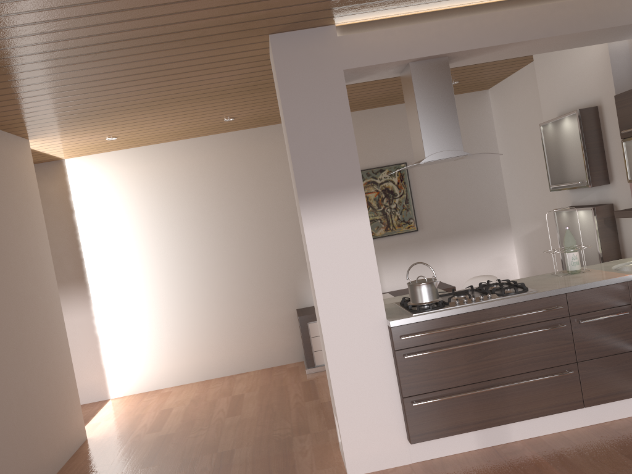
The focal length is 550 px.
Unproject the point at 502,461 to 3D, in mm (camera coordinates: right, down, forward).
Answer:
(1086, 1308, 3183)

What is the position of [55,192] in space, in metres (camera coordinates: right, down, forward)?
(-2.86, -0.48, 6.00)

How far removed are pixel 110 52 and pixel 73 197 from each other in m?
3.37

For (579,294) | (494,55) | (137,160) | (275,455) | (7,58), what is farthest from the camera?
(137,160)

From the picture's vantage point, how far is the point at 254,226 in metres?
6.18

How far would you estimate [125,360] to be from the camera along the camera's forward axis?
610cm

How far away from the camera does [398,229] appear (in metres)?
6.29

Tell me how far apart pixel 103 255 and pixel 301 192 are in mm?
3617

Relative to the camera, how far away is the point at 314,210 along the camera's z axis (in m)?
3.28

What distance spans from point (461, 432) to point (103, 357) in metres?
4.27

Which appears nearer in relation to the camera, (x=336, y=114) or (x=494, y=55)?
(x=336, y=114)

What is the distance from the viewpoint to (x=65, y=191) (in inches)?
237

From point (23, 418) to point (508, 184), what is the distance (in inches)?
207

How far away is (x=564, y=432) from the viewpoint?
3.41 meters

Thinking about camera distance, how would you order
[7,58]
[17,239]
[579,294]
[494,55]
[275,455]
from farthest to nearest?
[17,239] → [275,455] → [494,55] → [579,294] → [7,58]

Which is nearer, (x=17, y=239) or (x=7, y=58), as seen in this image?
(x=7, y=58)

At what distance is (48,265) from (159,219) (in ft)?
5.04

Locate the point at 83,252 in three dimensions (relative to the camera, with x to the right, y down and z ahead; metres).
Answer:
(-2.56, 0.17, 6.04)

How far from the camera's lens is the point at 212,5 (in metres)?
2.69

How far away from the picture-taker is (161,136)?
571 cm

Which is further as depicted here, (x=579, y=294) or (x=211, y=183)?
(x=211, y=183)

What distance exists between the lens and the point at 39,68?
3.11 metres

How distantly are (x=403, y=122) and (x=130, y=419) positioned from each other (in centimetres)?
426
